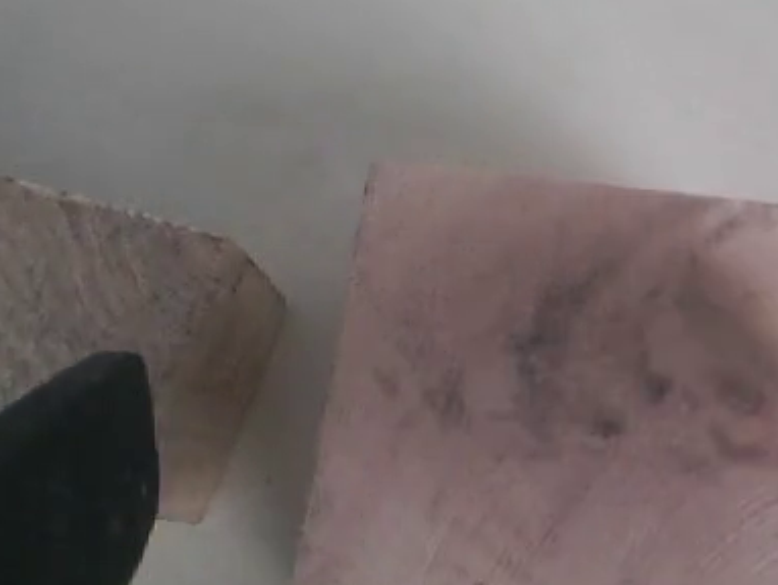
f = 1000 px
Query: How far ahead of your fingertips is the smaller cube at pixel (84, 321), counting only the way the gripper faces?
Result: Looks like 2.3 inches.
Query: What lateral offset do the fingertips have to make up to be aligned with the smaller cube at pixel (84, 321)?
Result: Just about 3.2 inches to the left.
